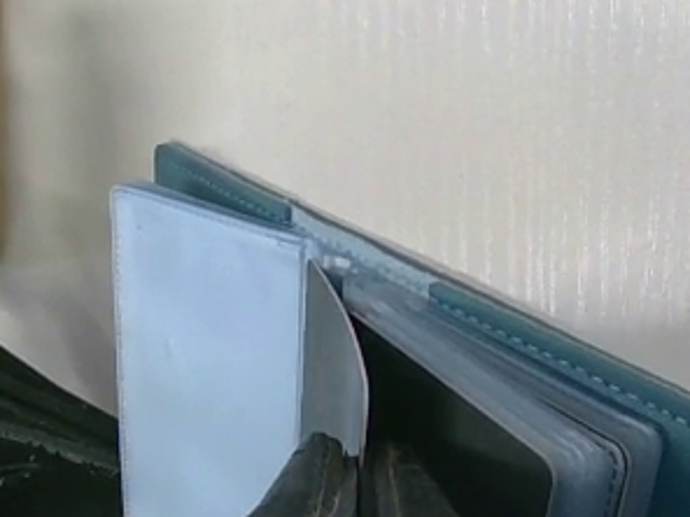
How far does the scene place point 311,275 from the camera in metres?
0.168

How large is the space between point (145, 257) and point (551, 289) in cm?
9.6

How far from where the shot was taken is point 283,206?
187 mm

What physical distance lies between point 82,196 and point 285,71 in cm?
11.7

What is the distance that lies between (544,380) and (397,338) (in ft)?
0.082

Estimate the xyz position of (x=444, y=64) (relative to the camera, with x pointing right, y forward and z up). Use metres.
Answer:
(0.016, 0.148, 0.031)

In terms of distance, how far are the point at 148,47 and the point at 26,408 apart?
0.095m

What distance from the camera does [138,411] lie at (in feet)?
0.692

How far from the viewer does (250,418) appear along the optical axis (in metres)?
0.186

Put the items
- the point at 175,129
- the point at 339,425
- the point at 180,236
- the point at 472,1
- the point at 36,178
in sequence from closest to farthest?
the point at 472,1 < the point at 339,425 < the point at 180,236 < the point at 175,129 < the point at 36,178

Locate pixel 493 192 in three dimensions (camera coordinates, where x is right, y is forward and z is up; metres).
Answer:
(0.023, 0.144, 0.010)

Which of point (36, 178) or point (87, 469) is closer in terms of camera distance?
point (87, 469)

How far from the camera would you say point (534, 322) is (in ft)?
0.452

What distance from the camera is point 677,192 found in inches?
4.62

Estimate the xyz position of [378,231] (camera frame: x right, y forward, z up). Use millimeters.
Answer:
(6, 168, 5)

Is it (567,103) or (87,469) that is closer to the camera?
(567,103)

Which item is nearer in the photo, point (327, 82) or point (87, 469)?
point (327, 82)

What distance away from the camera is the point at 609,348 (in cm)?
13.0

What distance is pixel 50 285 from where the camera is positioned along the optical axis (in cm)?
31.5

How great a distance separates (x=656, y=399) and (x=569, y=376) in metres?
0.014

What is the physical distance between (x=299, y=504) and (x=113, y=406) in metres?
0.199

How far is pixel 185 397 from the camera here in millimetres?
199

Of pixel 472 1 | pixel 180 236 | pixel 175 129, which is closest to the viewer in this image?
pixel 472 1
